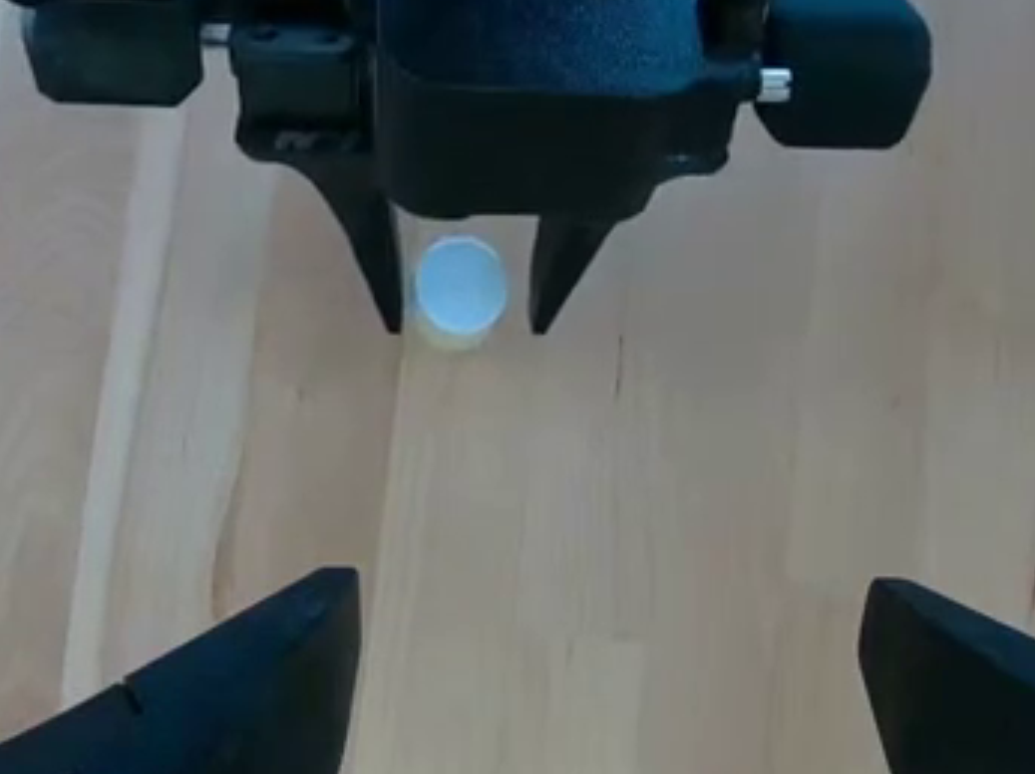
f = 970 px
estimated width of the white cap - 26 mm.
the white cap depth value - 271 mm.
